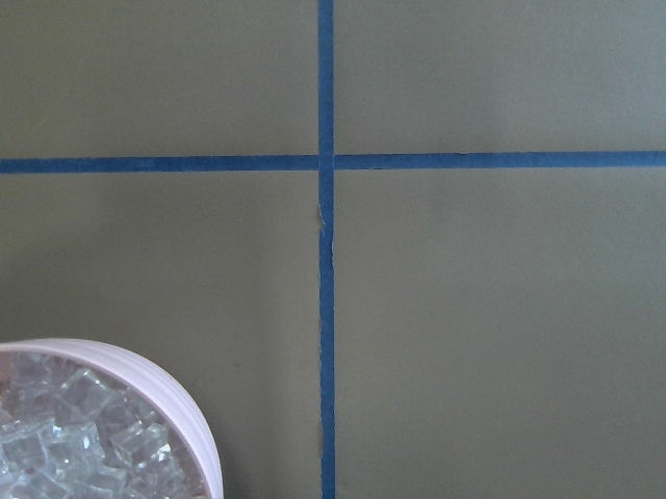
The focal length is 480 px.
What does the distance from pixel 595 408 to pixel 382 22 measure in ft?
0.98

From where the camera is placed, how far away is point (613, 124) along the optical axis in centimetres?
31.4

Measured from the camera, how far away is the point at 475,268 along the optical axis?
1.070 ft

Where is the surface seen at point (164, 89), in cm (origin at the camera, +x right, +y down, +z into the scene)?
(-11.2, -10.5, 31.8)

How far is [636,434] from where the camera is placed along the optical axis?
0.34m

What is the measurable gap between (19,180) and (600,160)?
0.39m

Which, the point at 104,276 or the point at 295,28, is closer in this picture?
the point at 295,28

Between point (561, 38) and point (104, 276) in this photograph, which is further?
point (104, 276)

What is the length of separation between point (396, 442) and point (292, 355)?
9.7 cm

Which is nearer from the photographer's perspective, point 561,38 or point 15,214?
point 561,38

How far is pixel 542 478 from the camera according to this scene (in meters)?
0.34

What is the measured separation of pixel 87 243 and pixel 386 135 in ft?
0.71

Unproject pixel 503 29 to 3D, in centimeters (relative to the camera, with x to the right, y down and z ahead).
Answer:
(10.9, -14.1, 30.9)

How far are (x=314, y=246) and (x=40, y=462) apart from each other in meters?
0.21

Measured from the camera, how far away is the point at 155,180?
0.33 metres

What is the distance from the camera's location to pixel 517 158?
0.32m

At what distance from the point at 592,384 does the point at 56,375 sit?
34.3 centimetres

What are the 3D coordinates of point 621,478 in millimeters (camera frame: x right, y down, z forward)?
(203, 164, 339)

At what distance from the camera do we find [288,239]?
1.073 ft

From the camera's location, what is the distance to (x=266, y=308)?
0.33m

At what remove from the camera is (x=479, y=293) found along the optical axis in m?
0.33
